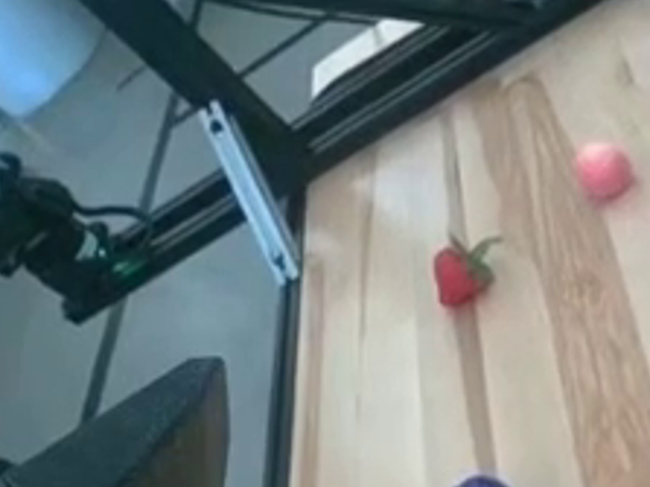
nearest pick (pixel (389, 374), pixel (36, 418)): pixel (389, 374)
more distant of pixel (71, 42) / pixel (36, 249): pixel (71, 42)
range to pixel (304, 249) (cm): 73
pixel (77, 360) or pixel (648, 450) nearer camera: pixel (648, 450)
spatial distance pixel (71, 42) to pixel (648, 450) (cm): 421
